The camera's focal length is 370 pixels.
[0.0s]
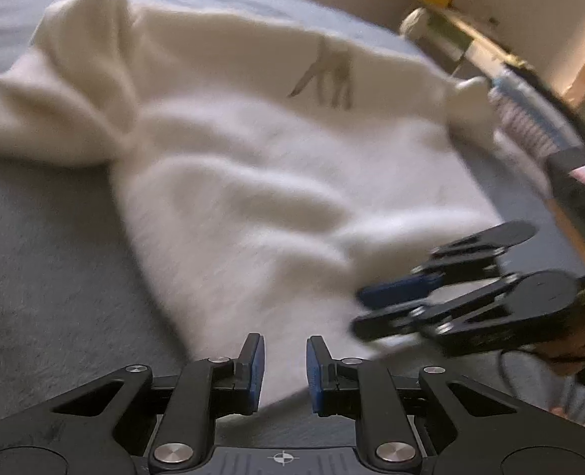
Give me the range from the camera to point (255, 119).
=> From where the picture was taken, point (255, 119) is about 35.1 centimetres away.
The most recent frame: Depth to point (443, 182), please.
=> The estimated depth of point (443, 182) from the camera is 44.9 centimetres.
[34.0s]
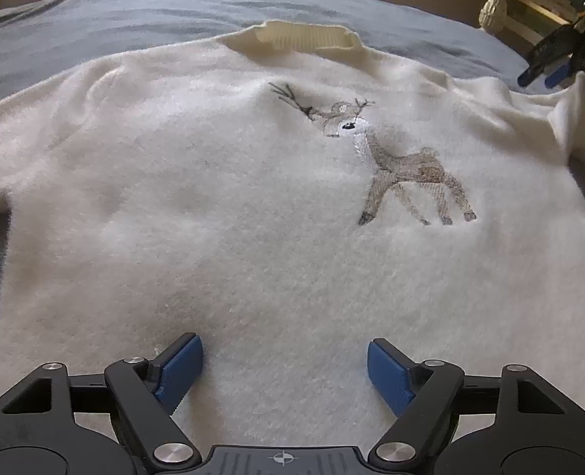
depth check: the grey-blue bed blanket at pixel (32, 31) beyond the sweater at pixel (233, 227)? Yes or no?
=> yes
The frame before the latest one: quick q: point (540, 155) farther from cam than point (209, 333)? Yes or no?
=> yes
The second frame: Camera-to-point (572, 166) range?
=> Point (572, 166) has a depth from the camera of 36.8 centimetres.
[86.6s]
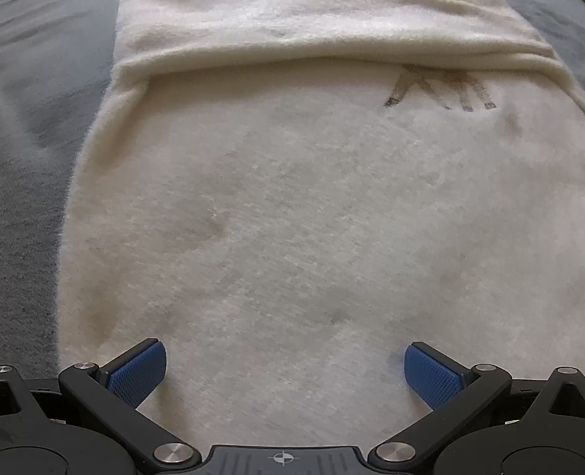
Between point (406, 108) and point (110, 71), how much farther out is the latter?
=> How much farther point (110, 71) is than point (406, 108) from the camera: 3.8 centimetres.
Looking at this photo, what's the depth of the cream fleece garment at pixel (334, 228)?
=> The camera is separated from the cream fleece garment at pixel (334, 228) by 18.6 centimetres.
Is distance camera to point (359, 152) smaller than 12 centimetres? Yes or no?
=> no
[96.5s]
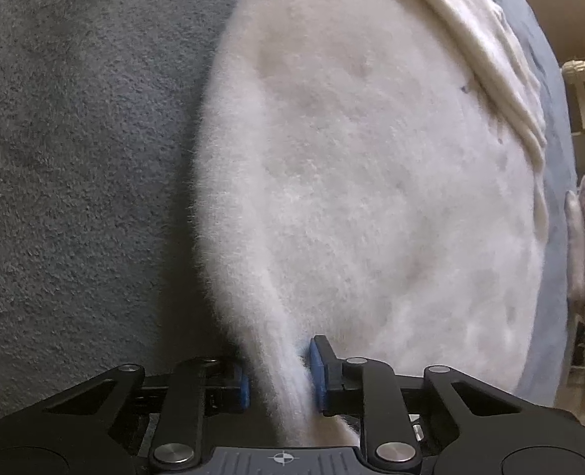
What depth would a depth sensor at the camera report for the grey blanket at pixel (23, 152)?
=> The distance from the camera to the grey blanket at pixel (23, 152) is 10.4 centimetres.
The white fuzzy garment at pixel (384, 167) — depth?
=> The white fuzzy garment at pixel (384, 167) is at a depth of 21.3 centimetres.
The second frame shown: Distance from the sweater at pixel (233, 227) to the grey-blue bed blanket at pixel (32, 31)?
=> The 3D distance between the grey-blue bed blanket at pixel (32, 31) and the sweater at pixel (233, 227) comes to 56.8 centimetres.
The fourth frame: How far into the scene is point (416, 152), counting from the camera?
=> Seen from the camera, point (416, 152) lies at a depth of 23.5 centimetres.
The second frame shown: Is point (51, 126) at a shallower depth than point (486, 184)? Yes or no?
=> yes
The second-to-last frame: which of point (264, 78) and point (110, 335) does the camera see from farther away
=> Between point (264, 78) and point (110, 335), the greater distance from the camera belongs to point (264, 78).
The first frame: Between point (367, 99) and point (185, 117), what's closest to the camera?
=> Of point (367, 99) and point (185, 117), the one in front from the camera's view is point (185, 117).
